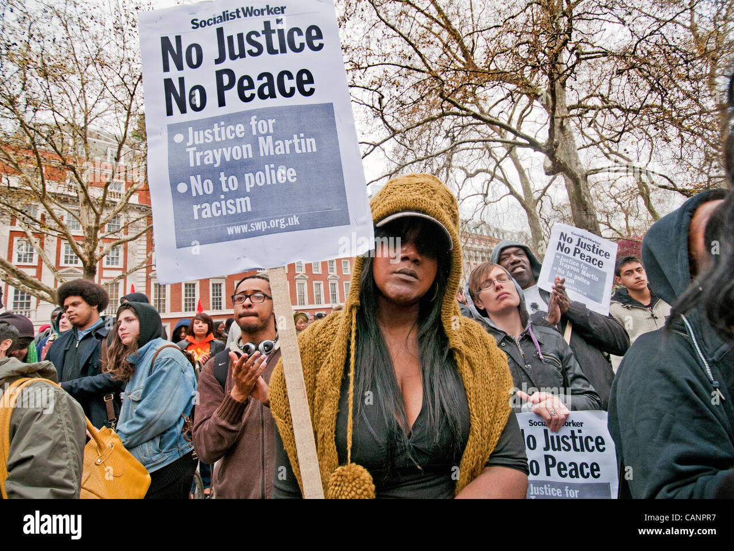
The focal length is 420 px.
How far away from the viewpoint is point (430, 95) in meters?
8.91

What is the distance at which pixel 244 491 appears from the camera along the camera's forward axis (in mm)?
2281

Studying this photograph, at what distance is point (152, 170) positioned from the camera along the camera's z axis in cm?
160

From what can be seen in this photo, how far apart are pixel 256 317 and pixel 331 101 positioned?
1.66 metres

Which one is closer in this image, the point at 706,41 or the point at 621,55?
the point at 706,41

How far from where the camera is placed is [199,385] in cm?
257

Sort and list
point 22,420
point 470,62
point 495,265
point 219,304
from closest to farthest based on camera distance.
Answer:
point 22,420 → point 495,265 → point 470,62 → point 219,304

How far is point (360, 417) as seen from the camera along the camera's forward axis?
4.67 ft

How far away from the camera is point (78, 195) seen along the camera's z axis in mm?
15985

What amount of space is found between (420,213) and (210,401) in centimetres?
173

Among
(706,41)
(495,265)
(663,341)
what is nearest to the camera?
(663,341)

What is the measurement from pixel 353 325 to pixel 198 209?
73cm

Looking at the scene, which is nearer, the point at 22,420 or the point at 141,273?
the point at 22,420

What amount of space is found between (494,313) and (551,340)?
41 cm

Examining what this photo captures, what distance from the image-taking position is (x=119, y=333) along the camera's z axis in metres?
3.32

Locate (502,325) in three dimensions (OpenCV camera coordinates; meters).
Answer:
(0.96, 0.35, 2.95)

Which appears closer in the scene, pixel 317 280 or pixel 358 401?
pixel 358 401

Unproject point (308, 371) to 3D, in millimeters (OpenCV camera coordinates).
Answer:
(-214, 353, 1538)

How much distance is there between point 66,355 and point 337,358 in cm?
350

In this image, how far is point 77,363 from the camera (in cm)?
367

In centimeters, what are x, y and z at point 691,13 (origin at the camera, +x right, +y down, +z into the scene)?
(516, -417, 661)

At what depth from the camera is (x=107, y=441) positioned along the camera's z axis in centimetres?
245
